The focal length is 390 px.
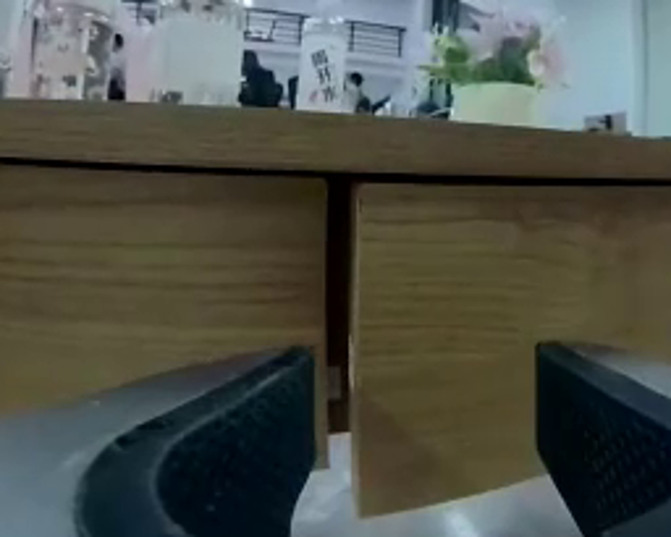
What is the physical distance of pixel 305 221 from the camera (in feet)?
0.414

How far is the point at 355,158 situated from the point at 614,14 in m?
4.272

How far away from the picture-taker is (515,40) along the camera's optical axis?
1.121 ft

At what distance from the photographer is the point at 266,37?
6489mm

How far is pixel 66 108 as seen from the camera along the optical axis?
0.304 ft

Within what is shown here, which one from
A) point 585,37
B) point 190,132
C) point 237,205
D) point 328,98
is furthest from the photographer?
point 585,37

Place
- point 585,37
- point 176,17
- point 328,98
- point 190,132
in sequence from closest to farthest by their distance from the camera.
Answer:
1. point 190,132
2. point 176,17
3. point 328,98
4. point 585,37

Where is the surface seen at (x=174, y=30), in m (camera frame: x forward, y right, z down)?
(0.265, -0.132, -0.173)

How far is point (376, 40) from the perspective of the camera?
586.2 cm

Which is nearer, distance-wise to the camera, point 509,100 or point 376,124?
point 376,124

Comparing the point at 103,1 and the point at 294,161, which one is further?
the point at 103,1

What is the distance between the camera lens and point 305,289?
13.5cm

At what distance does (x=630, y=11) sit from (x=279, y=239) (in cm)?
417.4

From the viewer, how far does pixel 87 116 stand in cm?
9.4

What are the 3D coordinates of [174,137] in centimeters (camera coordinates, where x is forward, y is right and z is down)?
(9.7, -4.2, -3.1)

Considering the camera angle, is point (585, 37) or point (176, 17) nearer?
point (176, 17)

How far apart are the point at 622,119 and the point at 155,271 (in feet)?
13.186

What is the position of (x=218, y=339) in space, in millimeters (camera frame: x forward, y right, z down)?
(149, -42, 26)

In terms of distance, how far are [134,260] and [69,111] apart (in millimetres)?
50

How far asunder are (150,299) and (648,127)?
4023mm

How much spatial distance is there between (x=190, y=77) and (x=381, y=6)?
21.904 ft

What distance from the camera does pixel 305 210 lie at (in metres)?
0.125

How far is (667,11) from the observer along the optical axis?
2.177 metres
